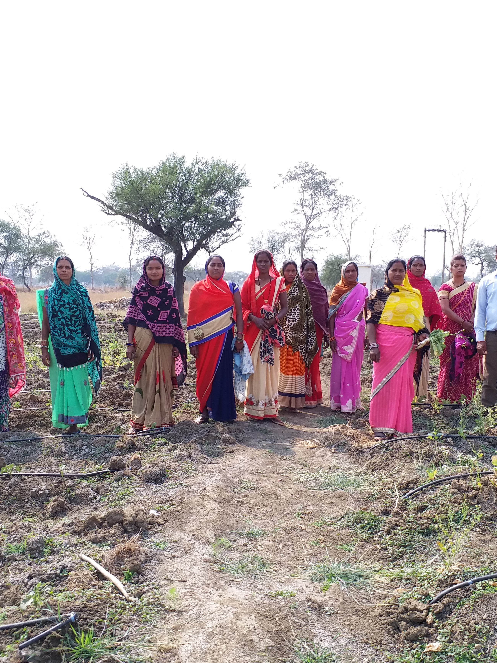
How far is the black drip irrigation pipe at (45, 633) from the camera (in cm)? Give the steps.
Opposite edges: (19, 650), (78, 614)
Real size ≈ 29.2 cm
Apparent size = √((78 − 19)² + (650 − 614)²) = 69 px
Focal length ≈ 540 px
Depth = focal length × real size / apparent size = 540 × 29.2 / 69 = 228.5 cm
